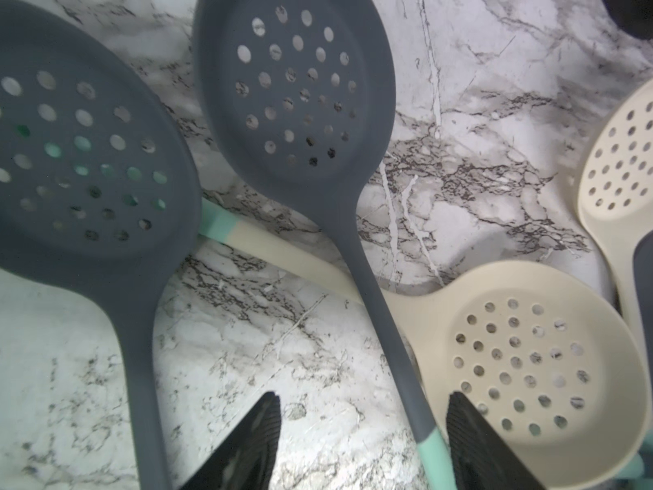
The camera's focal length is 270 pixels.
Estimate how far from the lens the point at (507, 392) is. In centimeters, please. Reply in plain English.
Relative to the camera, the point at (507, 392) sits at a depth of 13.5 centimetres.
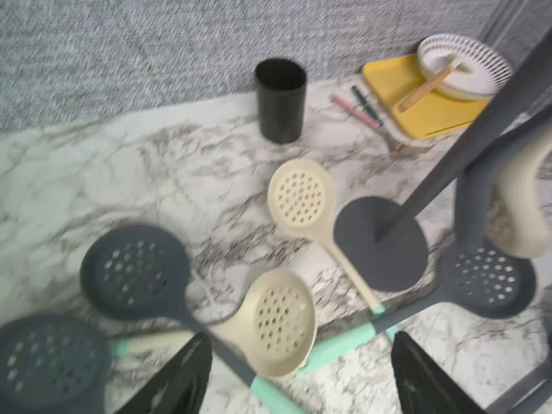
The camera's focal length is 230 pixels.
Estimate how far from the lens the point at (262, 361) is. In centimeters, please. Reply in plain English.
Relative to the camera, the point at (262, 361) sits at a depth of 25.0 centimetres.
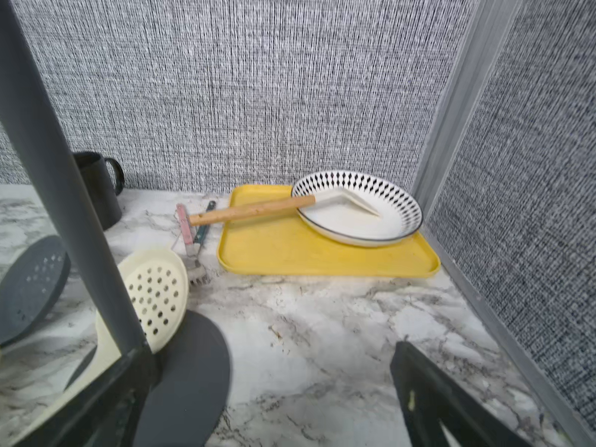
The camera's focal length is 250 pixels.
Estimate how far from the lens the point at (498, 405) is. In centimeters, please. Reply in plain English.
Relative to the camera, the point at (498, 405) sits at a depth of 24.0 centimetres.
